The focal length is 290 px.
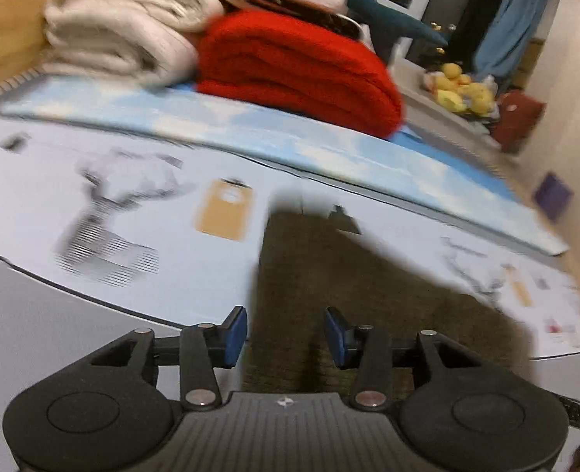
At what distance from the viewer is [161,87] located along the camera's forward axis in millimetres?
608

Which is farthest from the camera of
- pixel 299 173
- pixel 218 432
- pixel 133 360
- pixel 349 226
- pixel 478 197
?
pixel 478 197

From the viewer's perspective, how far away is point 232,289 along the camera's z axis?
28.3 centimetres

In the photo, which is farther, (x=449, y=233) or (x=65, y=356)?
(x=449, y=233)

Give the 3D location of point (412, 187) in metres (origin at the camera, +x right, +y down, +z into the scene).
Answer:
(0.269, -0.108, 0.586)

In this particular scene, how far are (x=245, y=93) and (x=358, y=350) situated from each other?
2.272 ft

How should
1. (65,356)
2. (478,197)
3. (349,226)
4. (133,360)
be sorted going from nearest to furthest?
(133,360) → (65,356) → (349,226) → (478,197)

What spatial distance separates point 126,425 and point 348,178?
20.53 inches

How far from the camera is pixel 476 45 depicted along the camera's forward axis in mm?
1274

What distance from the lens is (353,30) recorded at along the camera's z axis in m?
0.63

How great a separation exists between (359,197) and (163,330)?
0.39 metres

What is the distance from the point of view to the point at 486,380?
56 millimetres

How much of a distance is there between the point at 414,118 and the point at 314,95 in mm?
728

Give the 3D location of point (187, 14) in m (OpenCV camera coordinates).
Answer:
(-0.257, -0.562, 0.530)

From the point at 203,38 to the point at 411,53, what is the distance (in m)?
1.75

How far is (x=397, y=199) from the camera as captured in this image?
54.0 cm

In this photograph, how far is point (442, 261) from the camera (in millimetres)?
436

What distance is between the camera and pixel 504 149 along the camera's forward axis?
1.15m

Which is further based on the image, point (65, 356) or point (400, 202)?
point (400, 202)

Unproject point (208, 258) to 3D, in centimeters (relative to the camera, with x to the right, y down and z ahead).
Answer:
(-8.9, 2.4, 30.1)

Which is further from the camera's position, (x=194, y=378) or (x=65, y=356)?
(x=65, y=356)

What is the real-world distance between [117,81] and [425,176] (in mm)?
832

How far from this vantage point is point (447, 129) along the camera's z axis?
3.786 feet
